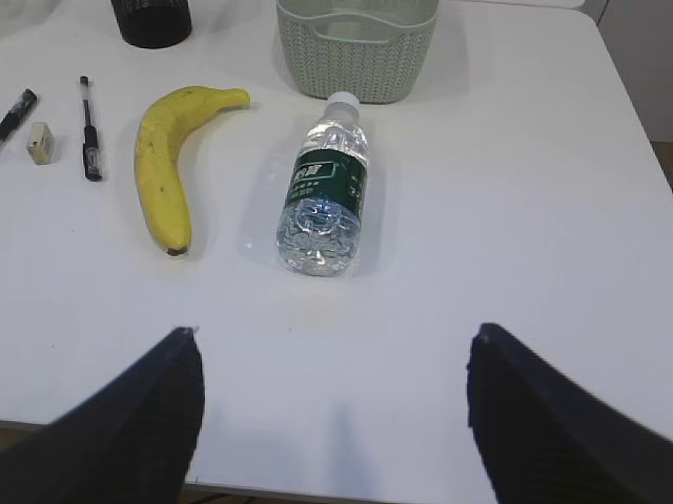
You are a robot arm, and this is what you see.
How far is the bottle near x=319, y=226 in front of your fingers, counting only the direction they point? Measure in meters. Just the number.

0.225

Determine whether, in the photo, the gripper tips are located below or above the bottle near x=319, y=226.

below

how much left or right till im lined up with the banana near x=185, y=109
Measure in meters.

0.125 to the left

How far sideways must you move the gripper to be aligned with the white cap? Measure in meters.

0.015 to the right

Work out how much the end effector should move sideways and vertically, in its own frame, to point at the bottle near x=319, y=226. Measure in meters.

0.006 to the left, then 0.070 down

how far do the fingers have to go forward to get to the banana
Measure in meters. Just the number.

0.370

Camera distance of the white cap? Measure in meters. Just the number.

0.461

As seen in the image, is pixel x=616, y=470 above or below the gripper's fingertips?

below

